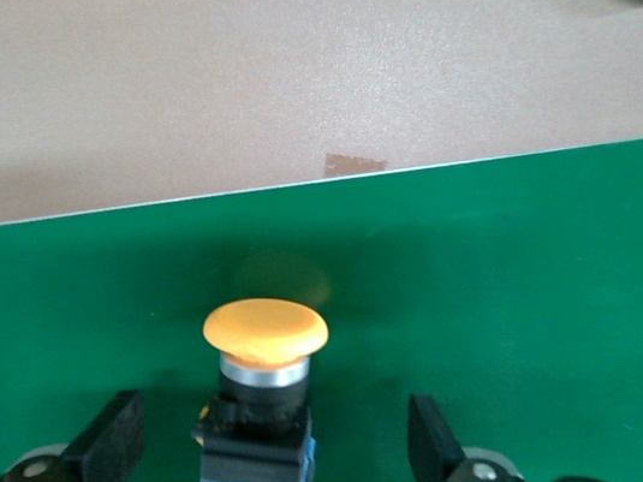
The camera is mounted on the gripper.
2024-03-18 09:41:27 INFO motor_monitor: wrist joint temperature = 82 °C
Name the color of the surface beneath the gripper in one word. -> Green
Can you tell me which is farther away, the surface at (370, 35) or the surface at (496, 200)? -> The surface at (370, 35).
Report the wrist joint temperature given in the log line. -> The wrist joint temperature is 82 °C.
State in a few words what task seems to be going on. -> Reaching for or grasping a push button
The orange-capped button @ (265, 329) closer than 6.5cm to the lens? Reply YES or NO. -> NO.
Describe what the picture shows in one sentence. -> A push button with a rounded yellow-orange cap and a black body sits between two dark gripper fingers, over a green surface next to a beige area.
